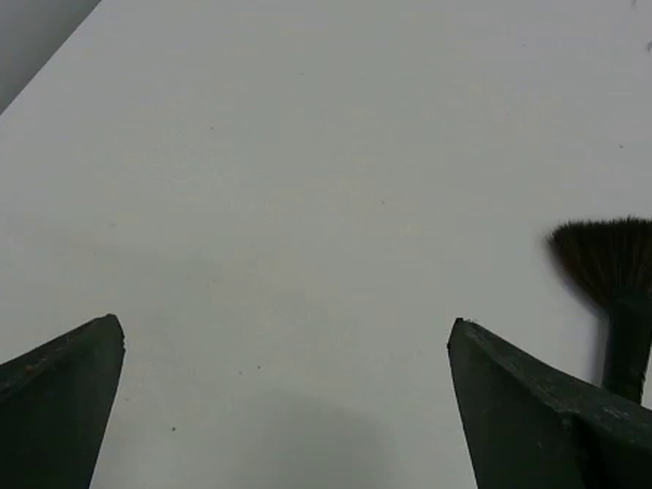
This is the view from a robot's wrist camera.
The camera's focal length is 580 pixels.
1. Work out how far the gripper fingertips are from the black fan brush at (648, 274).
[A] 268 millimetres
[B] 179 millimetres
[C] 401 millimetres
[B]
